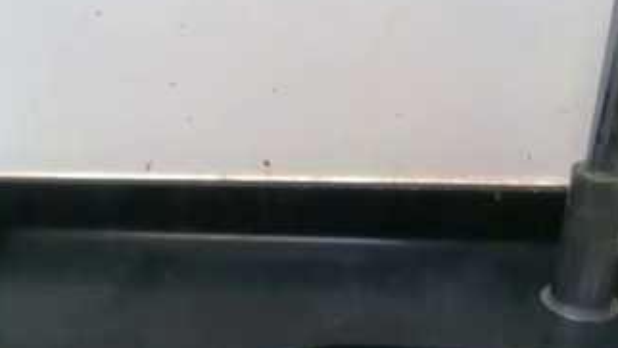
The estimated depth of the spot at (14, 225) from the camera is 533 mm.
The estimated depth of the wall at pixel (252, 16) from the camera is 467 mm.
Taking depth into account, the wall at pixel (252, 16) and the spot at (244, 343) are 234 mm apart.
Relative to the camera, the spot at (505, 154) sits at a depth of 482 mm.
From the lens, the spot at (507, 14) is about 451 mm away.
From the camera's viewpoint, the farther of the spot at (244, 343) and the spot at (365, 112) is the spot at (365, 112).
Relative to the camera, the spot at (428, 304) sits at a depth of 413 mm.
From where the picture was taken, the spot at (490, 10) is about 451 mm away.
